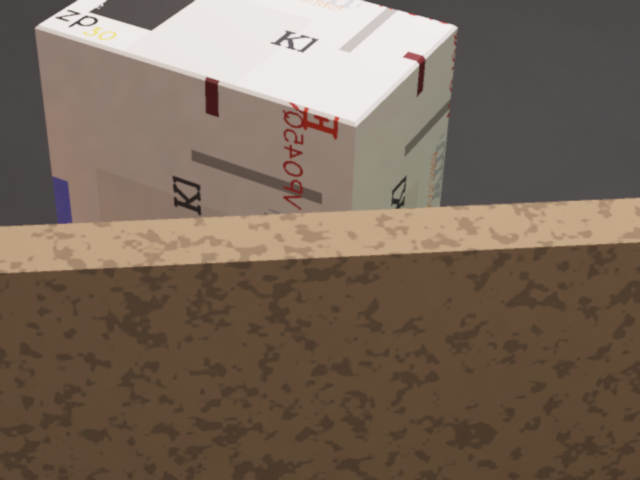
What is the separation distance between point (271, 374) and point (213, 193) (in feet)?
0.464

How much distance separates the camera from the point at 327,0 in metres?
0.351

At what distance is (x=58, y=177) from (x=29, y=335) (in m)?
0.179

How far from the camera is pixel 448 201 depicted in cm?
58.5

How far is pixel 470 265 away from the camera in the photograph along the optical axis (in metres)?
0.191

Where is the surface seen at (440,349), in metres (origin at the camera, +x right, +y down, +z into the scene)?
(0.019, 0.017, 0.200)

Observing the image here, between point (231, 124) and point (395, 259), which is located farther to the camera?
point (231, 124)

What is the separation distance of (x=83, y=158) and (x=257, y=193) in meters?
0.056

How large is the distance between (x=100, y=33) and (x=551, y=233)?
0.175 metres

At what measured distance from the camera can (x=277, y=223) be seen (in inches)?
7.60

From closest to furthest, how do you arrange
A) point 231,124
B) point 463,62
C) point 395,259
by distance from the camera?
1. point 395,259
2. point 231,124
3. point 463,62

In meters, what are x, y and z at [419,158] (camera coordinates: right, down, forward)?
(0.027, -0.022, 0.347)

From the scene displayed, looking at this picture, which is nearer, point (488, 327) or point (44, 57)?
point (488, 327)

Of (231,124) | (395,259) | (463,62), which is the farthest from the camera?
(463,62)

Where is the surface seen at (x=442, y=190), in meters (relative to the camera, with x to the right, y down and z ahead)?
(0.057, -0.023, 0.592)

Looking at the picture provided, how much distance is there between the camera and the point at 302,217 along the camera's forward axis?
194 millimetres

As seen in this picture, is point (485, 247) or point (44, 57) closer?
point (485, 247)

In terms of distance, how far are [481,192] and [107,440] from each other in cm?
40.6

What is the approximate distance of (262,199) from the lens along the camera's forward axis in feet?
1.074

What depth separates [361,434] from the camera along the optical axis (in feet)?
0.686

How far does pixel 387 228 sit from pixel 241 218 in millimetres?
22

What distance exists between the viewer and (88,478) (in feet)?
0.683

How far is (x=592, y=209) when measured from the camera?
0.198 meters
